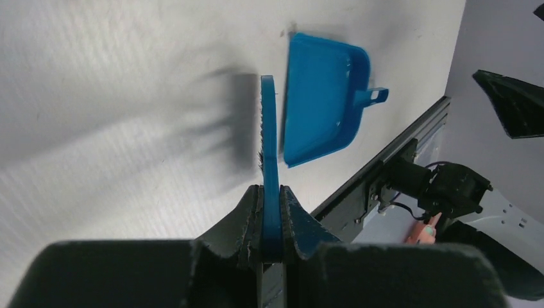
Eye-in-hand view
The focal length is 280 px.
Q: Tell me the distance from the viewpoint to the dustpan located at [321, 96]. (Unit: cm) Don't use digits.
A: thirty-one centimetres
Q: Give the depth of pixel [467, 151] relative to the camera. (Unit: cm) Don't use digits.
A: seventy-four centimetres
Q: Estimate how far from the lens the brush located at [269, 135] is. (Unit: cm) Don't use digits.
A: fourteen centimetres
